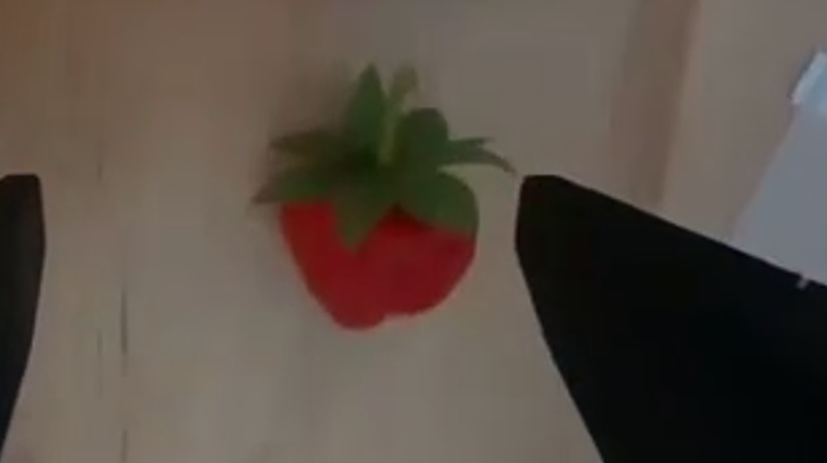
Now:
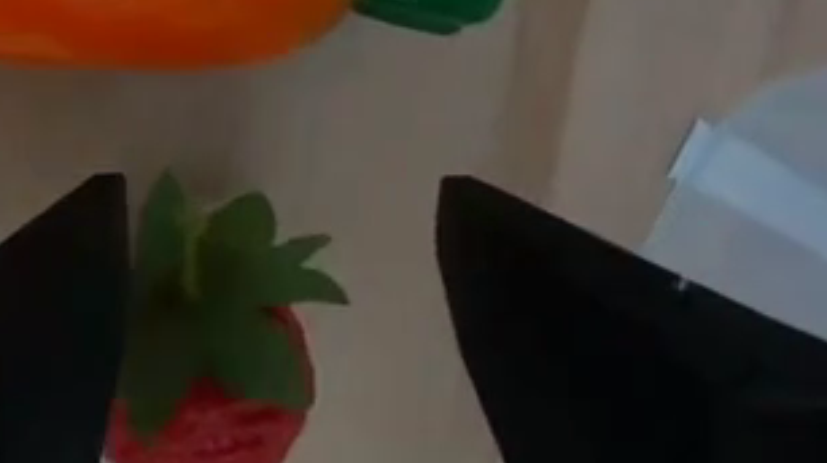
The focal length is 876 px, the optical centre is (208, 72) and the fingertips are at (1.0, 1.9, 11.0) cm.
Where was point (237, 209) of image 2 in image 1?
[421, 116]
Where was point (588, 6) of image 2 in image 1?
out of view
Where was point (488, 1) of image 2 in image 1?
out of view
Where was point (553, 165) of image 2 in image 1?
[681, 77]
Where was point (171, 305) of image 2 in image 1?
[366, 166]
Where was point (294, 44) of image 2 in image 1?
out of view
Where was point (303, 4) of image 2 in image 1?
out of view
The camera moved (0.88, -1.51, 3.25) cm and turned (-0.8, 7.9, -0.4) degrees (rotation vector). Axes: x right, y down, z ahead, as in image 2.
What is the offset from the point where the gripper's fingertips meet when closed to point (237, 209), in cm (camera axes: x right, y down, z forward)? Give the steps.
In image 1: (421, 116)
Lens distortion: small
Without the rotation = (421, 116) rotated by (0.8, -7.9, 0.4) degrees = (296, 104)
Disparity in y = 104 − 209 = -105 px
Pixels from centre = 104 − 72 = 32 px
Depth = (focal length × move down − pixels from centre × move ahead) ÷ disparity = (876 × (-1.51) − 32 × 3.25) ÷ (-105) = (-1322.76 − 104) ÷ (-105) = -1426.76 ÷ (-105) = 13.6 cm
Right of the camera = (x − centre x) × depth ÷ focal length = (237 − 208) × 13.6 ÷ 876 = 0.5 cm
Down from the camera = (y − centre y) × depth ÷ focal length = (209 − 72) × 13.6 ÷ 876 = 2.1 cm
From the fingertips = (right, down, depth) − fingertips = (0.5, 2.1, 13.6) − (1.0, 1.9, 11.0) = (-0.5, 0.2, 2.6) cm
Between the fingers? no
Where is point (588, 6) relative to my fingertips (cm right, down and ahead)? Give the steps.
In image 1: out of view, so can't triangulate
Depth ≈ 14.6 cm
Right of the camera = (x − centre x) × depth ÷ focal length = (588 − 208) × 14.6 ÷ 876 = 6.3 cm
Down from the camera = (y − centre y) × depth ÷ focal length = (6 − 72) × 14.6 ÷ 876 = -1.1 cm
From the fingertips = (right, down, depth) − fingertips = (6.3, -1.1, 14.6) − (1.0, 1.9, 11.0) = (5.3, -3.0, 3.6) cm
Between the fingers? no
